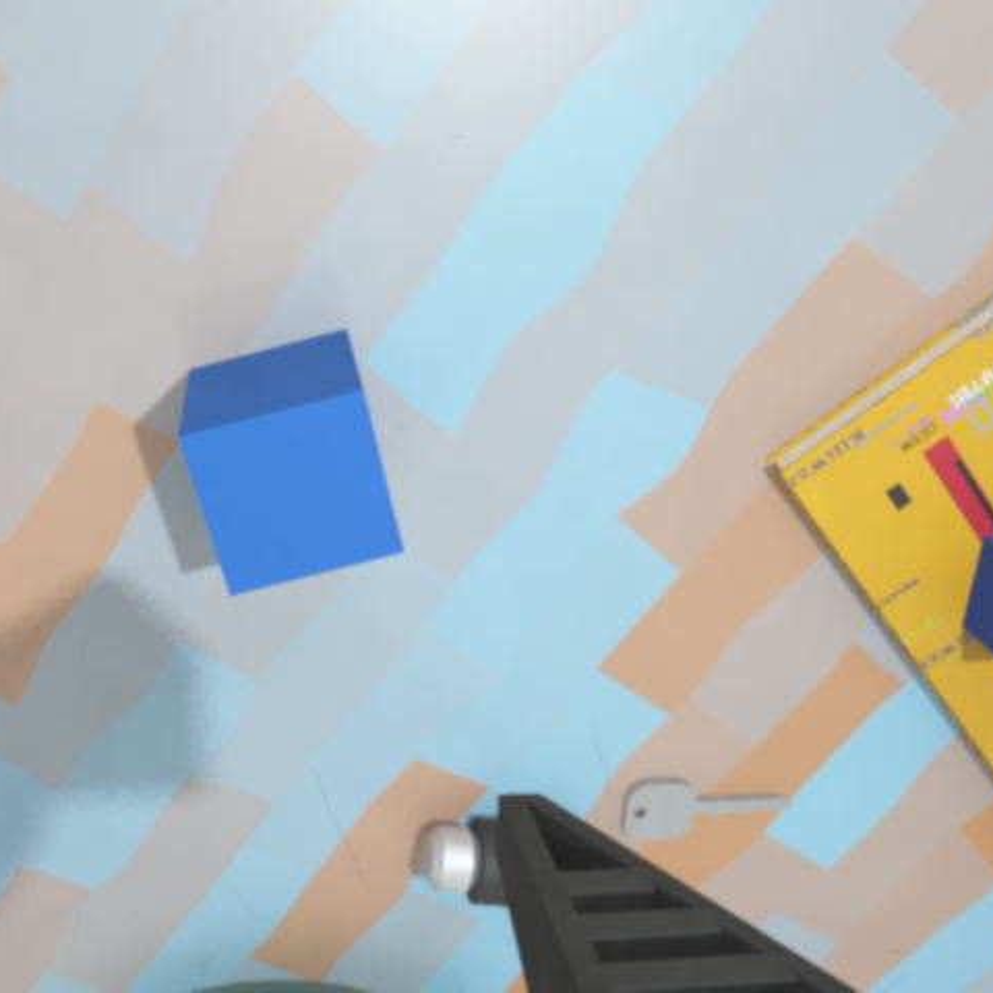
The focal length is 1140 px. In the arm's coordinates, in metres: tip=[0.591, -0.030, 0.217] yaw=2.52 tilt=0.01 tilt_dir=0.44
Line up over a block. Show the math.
Block: at (286, 464)
Going straight down, the gripper lands at: (222, 307)
Offset right in the image ≈ 0.014 m
Offset up in the image ≈ -0.022 m
Image right, in the arm's axes = (cos(yaw), sin(yaw)) = (cos(2.52), sin(2.52)) = (-0.813, 0.582)
Image up, in the arm's axes = (-sin(yaw), cos(yaw)) = (-0.582, -0.813)
Move = offset right * image right + offset up * image up = 0.014 * (-0.813, 0.582) + (-0.022) * (-0.582, -0.813) = (0.001, 0.026) m
Goal = tip + move = (0.591, -0.030) + (0.001, 0.026) = (0.592, -0.004) m
Distance to move = sqrt(0.001^2 + 0.026^2) = 0.026 m
Lined up to begin with (within 0.02 m)? 0.026 >= 0.02, so no
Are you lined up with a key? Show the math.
Key: at (679, 807)
Going straight down, the gripper lands at: (222, 307)
Offset right in the image ≈ 0.132 m
Offset up in the image ≈ -0.158 m
Image right, in the arm's axes = (cos(yaw), sin(yaw)) = (cos(2.52), sin(2.52)) = (-0.813, 0.582)
Image up, in the arm's axes = (-sin(yaw), cos(yaw)) = (-0.582, -0.813)
Move = offset right * image right + offset up * image up = 0.132 * (-0.813, 0.582) + (-0.158) * (-0.582, -0.813) = (-0.015, 0.205) m
Goal = tip + move = (0.591, -0.030) + (-0.015, 0.205) = (0.576, 0.175) m
Distance to move = sqrt((-0.015)^2 + 0.205^2) = 0.206 m
Lined up (within 0.02 m)? 0.206 >= 0.02, so no
